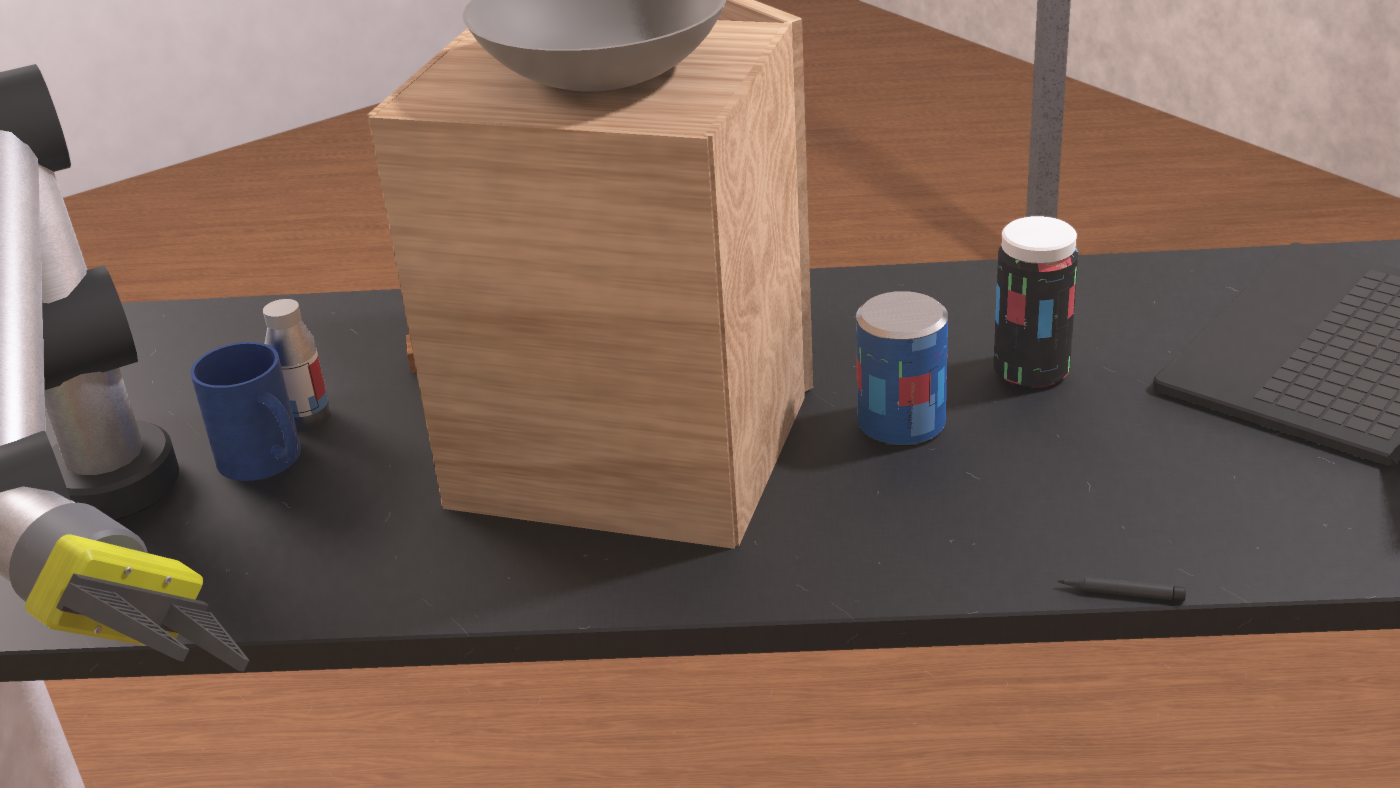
**Question:** Measure the straight-line distance from the bowl near [591, 32] to the surface at [394, 292]. Answer in feet. Reply in plain English.
**Answer:** Somewhere around 1.6 ft.

**Question:** What's the distance between the bottle near [297, 363] and the can near [901, 368]? Answer in feet. Reply in plain English.
**Answer:** About 1.7 ft, straight-line.

**Question:** Does the jar near [1035, 301] lie farther from the camera than the surface at [394, 292]?
**Answer:** no

**Question:** Could you tell me how far apart the surface at [626, 529] and the surface at [482, 380] really are? Answer in feet. Reply in plain English.
**Answer:** Best guess: 0.5 ft.

**Question:** What's the depth of the surface at [631, 440] in this frame? Answer in feet. Reply in plain English.
**Answer:** I'd estimate 3.9 ft.

